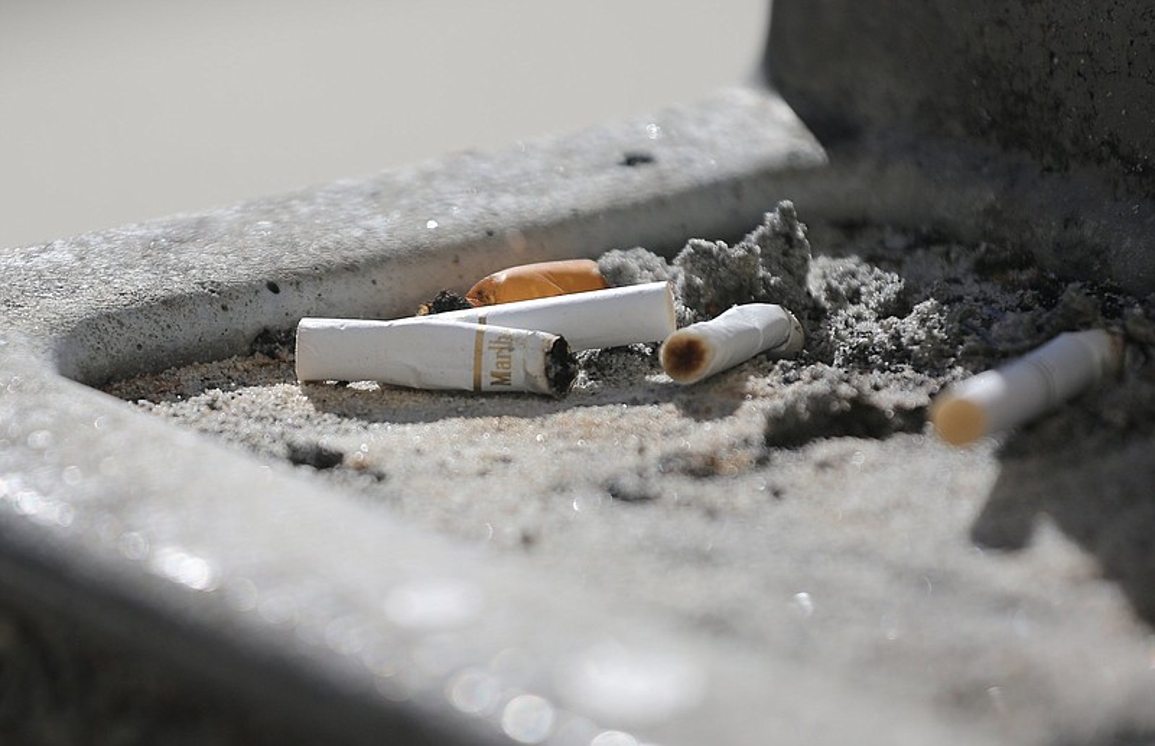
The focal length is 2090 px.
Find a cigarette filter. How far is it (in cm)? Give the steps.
Location: (435, 355)
Edge pixels: (299, 347), (576, 364)
Size in the image = sqrt((576 - 299)^2 + (364 - 347)^2) = 278 px
True size: about 3.6 cm
Distance = focal length * true size / size in the image = 2090 * 3.6 / 278 = 27.1 cm
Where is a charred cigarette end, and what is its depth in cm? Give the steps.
Location: (1025, 385)
Edge pixels: (934, 427), (1121, 342)
Size in the image = sqrt((1121 - 934)^2 + (427 - 342)^2) = 205 px
True size: about 2.3 cm
Distance = focal length * true size / size in the image = 2090 * 2.3 / 205 = 23.4 cm
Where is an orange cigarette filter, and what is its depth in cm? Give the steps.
Location: (537, 282)
Edge pixels: (465, 295), (601, 273)
Size in the image = sqrt((601 - 465)^2 + (295 - 273)^2) = 138 px
True size: about 1.9 cm
Distance = focal length * true size / size in the image = 2090 * 1.9 / 138 = 28.8 cm
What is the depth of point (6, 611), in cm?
21.1
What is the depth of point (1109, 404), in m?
0.242
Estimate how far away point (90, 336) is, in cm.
27.4
